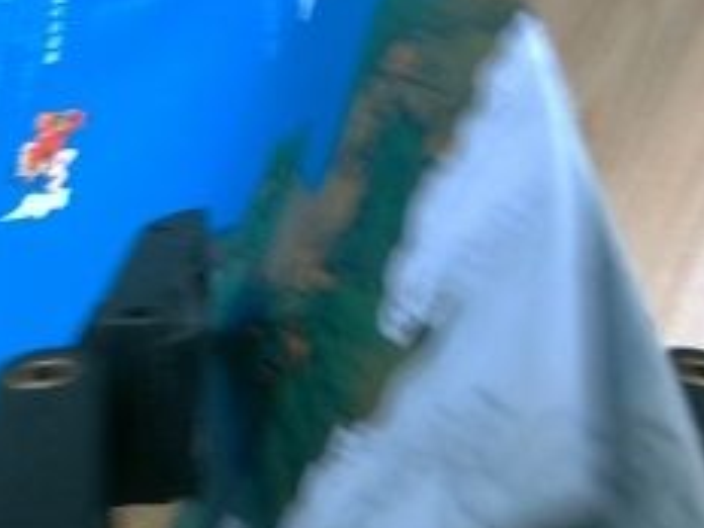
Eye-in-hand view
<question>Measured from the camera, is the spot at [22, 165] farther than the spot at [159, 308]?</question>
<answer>Yes</answer>
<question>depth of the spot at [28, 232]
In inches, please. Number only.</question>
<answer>6.1</answer>
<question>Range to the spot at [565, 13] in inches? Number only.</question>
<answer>8.6</answer>
